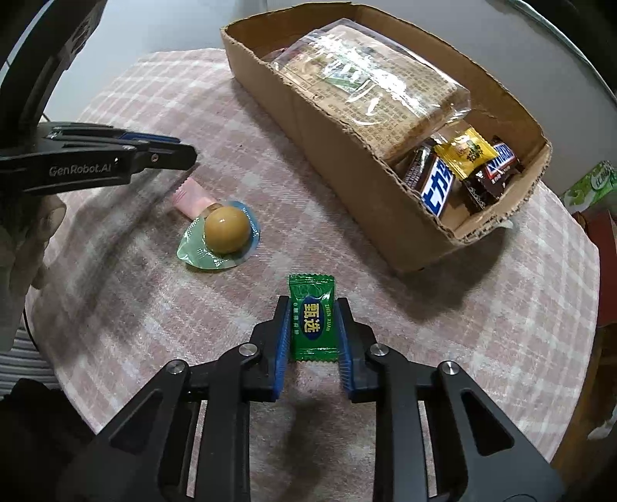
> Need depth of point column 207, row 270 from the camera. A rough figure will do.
It's roughly 13 cm from the lens.
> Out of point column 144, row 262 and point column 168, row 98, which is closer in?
Going with point column 144, row 262.
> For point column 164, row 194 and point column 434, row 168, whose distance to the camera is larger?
Point column 164, row 194 is further away.
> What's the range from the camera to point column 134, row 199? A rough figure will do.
Estimated at 15 cm.
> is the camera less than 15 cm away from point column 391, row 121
yep
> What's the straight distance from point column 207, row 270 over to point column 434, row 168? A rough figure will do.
They're about 15 cm apart.
